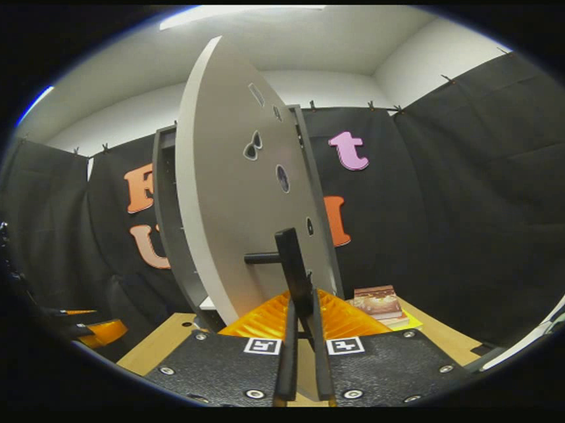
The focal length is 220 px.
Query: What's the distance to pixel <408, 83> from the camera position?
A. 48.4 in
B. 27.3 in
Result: A. 48.4 in
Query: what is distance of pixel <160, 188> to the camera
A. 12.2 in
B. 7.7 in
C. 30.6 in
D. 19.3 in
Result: D. 19.3 in
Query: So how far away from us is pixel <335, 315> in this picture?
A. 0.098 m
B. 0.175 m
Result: A. 0.098 m
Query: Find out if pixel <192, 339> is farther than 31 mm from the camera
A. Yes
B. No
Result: A. Yes
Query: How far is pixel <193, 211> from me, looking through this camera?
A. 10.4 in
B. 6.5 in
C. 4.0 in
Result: C. 4.0 in
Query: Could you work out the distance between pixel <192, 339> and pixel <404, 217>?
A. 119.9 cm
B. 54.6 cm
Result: A. 119.9 cm
